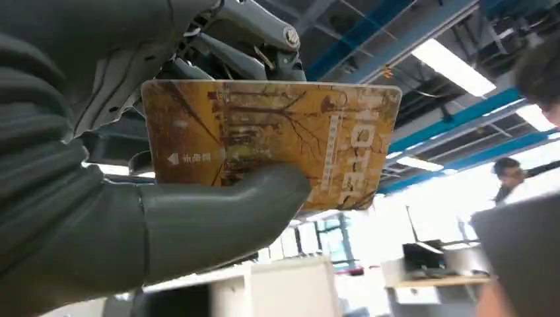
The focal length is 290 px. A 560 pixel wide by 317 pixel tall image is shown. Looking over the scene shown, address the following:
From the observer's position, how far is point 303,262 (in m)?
0.50

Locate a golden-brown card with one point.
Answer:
(271, 141)
